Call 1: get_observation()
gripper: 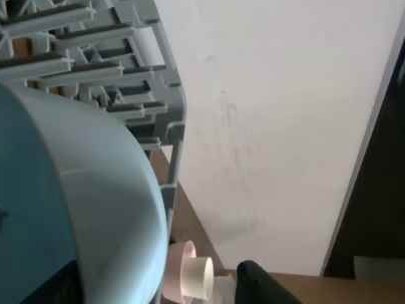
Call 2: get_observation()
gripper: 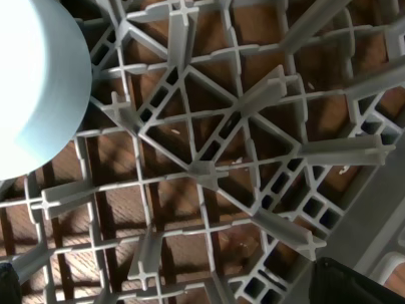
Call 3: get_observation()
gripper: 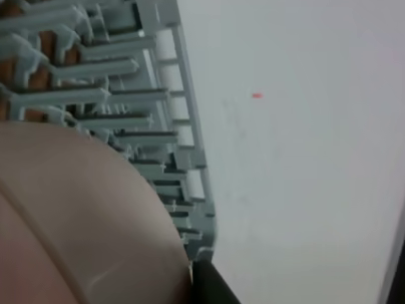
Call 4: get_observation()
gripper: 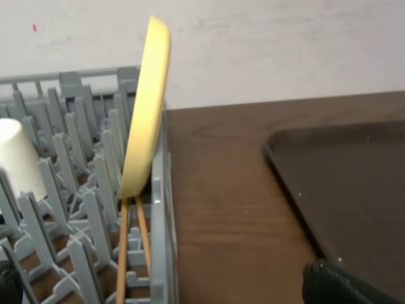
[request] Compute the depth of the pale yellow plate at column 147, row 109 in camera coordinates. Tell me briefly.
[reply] Approximately 24.9 centimetres.
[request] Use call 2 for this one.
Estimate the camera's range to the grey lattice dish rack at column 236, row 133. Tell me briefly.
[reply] Approximately 23.0 centimetres.
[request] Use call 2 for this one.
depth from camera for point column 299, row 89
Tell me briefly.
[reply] Close to 22.5 centimetres.
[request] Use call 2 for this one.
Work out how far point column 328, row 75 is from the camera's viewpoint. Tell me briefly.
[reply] 24.3 centimetres or so.
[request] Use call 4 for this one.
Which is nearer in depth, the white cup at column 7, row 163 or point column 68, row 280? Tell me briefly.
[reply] It's point column 68, row 280.
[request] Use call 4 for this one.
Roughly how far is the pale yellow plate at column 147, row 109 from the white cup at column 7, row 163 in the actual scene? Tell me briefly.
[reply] Approximately 16.9 centimetres.
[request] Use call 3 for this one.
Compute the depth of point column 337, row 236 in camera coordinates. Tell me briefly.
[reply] Around 54.4 centimetres.
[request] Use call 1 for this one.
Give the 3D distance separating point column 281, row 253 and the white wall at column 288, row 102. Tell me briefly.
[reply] approx 74.5 centimetres
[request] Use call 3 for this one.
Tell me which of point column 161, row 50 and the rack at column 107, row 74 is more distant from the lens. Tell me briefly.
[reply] That would be point column 161, row 50.
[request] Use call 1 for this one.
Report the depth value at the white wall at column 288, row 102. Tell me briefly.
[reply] The camera is 51.8 centimetres from the white wall at column 288, row 102.
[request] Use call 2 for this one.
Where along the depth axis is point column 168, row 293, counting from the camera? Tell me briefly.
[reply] The depth is 20.6 centimetres.
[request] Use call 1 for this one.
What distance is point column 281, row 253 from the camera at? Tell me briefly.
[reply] That's 112.3 centimetres.
